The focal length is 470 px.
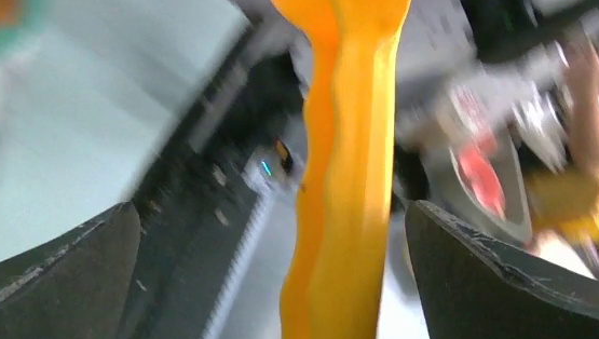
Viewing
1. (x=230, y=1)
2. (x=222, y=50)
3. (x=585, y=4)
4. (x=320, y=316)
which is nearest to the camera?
(x=320, y=316)

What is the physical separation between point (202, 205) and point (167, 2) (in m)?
0.33

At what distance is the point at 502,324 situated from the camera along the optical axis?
0.09 m

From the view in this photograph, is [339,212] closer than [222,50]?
Yes

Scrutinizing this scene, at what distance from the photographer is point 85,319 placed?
108 millimetres

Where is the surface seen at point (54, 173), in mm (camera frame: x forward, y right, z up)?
(466, -253, -4)

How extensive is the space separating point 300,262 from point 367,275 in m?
0.02

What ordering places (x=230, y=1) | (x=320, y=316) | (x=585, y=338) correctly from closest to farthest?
(x=585, y=338) < (x=320, y=316) < (x=230, y=1)

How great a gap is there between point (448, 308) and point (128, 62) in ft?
1.85

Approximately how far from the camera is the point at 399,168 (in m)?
0.84

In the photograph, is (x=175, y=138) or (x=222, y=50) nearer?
(x=175, y=138)

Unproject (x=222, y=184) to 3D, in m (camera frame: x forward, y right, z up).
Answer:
(0.592, -0.099, -0.018)

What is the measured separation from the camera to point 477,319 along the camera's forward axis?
0.330ft

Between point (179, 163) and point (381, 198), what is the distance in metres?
0.47

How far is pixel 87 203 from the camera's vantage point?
47.7 cm

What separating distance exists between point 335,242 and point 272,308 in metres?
0.47

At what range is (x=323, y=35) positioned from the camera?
0.467ft

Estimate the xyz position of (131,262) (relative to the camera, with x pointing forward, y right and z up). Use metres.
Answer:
(0.142, -0.052, -0.029)

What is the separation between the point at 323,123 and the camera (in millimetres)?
136

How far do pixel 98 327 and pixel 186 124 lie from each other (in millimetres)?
511

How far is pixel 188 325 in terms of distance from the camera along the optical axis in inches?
19.12

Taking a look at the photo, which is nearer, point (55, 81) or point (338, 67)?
point (338, 67)

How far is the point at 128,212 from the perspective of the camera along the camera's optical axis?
139 millimetres
